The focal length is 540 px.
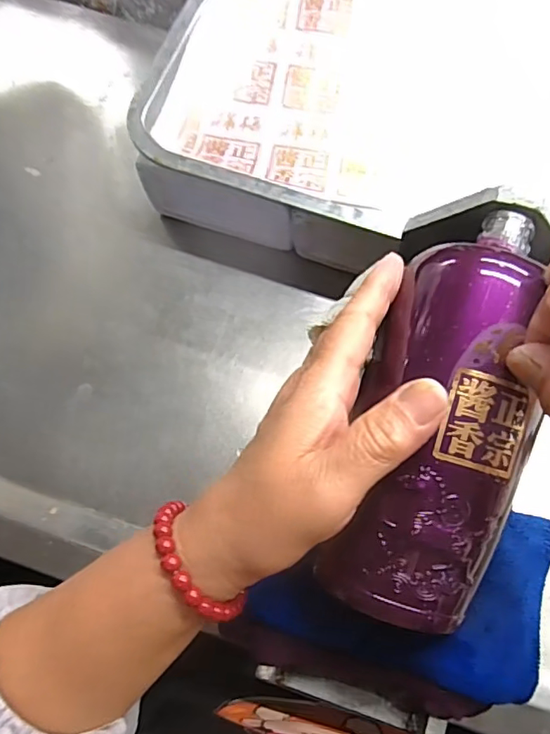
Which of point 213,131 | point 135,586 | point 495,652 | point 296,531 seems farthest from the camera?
point 213,131

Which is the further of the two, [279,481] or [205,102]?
[205,102]

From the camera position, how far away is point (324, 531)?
0.623ft

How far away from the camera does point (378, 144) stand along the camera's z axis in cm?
37.4

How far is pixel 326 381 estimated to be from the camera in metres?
0.21

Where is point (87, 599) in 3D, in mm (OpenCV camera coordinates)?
(-77, 97, 221)

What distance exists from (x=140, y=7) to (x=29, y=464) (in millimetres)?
395

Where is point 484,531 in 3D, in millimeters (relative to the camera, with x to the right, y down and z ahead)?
(87, 69, 209)

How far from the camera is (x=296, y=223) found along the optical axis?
0.37 meters

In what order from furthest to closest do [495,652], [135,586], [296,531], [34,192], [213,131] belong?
1. [34,192]
2. [213,131]
3. [495,652]
4. [135,586]
5. [296,531]

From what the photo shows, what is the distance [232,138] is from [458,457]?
27.1cm

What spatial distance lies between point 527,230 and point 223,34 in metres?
0.27

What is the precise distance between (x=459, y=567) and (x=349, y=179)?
25.4 cm

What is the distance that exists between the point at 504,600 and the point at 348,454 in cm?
13.9

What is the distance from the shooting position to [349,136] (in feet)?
1.25

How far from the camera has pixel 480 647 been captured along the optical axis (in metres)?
0.24

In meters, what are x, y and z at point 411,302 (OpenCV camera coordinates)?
(0.062, -0.028, 0.241)

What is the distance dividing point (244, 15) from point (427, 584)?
0.40 metres

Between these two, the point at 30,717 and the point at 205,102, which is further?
the point at 205,102

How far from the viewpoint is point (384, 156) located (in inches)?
14.52

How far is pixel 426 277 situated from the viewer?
0.24 m

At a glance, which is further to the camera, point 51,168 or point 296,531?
point 51,168

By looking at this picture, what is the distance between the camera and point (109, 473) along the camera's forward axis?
351 millimetres
